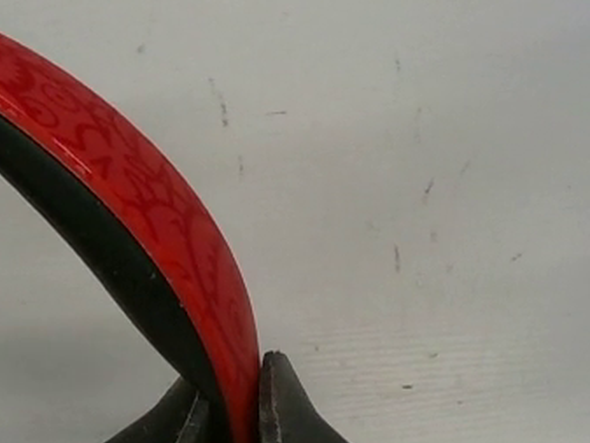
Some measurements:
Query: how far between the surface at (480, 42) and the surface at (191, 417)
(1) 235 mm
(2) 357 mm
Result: 2
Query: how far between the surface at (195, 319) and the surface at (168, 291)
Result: 6 mm
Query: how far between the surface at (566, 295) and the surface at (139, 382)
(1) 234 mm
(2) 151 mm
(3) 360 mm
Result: 1
